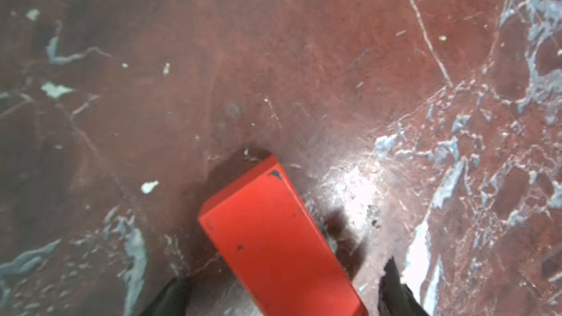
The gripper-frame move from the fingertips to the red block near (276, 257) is 0.2 cm to the left, 1.5 cm up and 0.1 cm back.
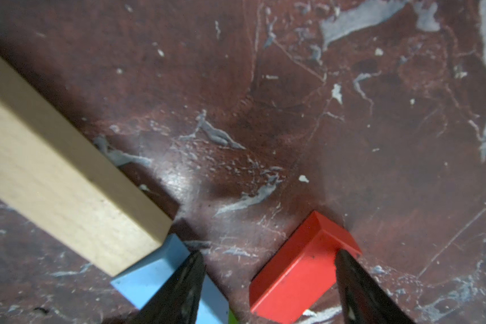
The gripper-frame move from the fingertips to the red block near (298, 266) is 1.4 cm to the right, 0.4 cm down and 0.0 cm back.
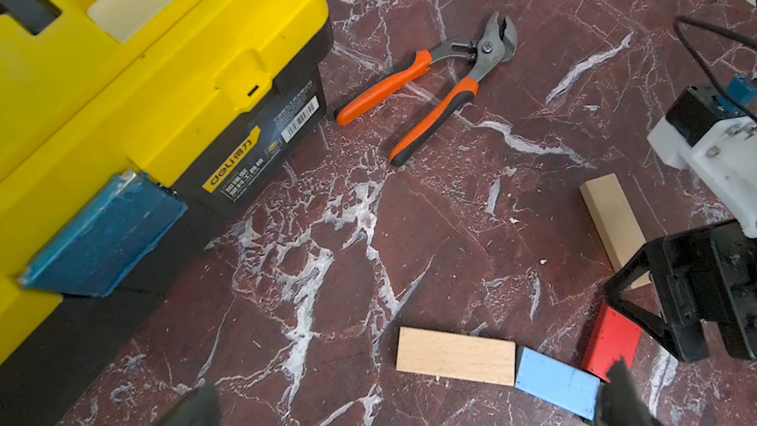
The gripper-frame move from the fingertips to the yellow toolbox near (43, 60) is 17.2 cm to the left, 4.4 cm up and 13.4 cm forward.
